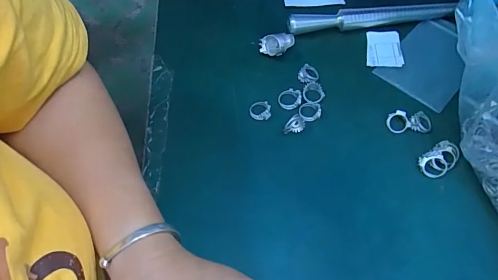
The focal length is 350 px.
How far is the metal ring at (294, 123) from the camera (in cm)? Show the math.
Edges: (284, 126), (305, 126)
Real size ~ 2.1 cm
Size in the image = 305 - 284 = 21 px
Distance = focal length * real size / size in the image = 350 * 2.1 / 21 = 35.0 cm
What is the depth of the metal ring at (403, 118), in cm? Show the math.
Edges: (387, 128), (408, 118)
Real size ~ 2.2 cm
Size in the image = sqrt((408 - 387)**2 + (128 - 118)**2) = 23 px
Distance = focal length * real size / size in the image = 350 * 2.2 / 23 = 33.5 cm
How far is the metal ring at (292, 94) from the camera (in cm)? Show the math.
Edges: (277, 99), (301, 99)
Real size ~ 2.5 cm
Size in the image = 301 - 277 = 24 px
Distance = focal length * real size / size in the image = 350 * 2.5 / 24 = 36.5 cm
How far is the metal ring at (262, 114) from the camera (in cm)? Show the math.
Edges: (248, 110), (270, 110)
Real size ~ 2.2 cm
Size in the image = 270 - 248 = 22 px
Distance = focal length * real size / size in the image = 350 * 2.2 / 22 = 35.0 cm
